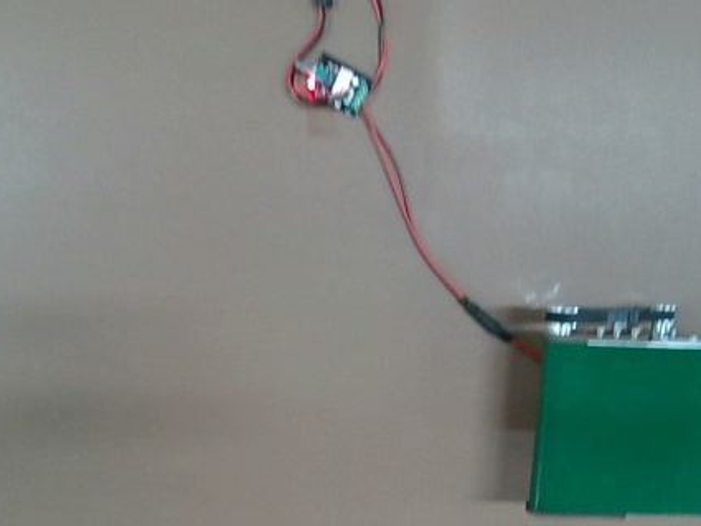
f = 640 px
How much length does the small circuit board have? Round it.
2 in

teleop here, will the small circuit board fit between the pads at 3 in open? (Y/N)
Y

